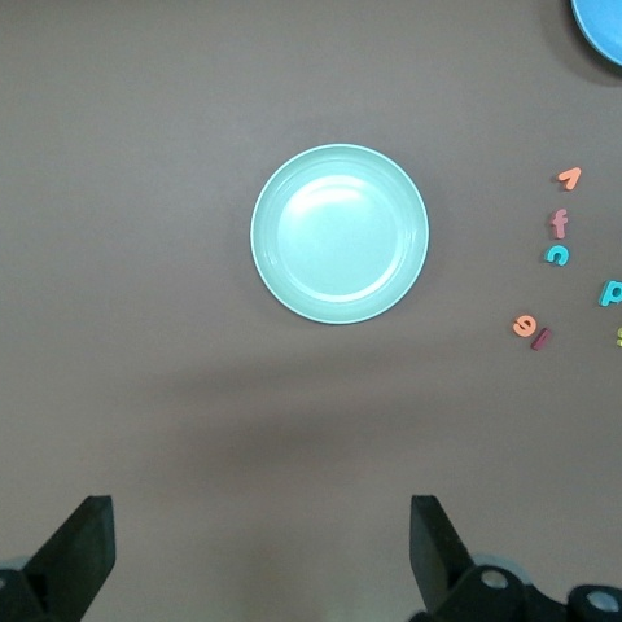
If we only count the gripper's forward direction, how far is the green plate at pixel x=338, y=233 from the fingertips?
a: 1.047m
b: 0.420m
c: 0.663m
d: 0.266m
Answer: b
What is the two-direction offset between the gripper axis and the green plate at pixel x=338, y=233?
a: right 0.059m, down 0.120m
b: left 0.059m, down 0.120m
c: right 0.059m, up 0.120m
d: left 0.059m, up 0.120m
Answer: c
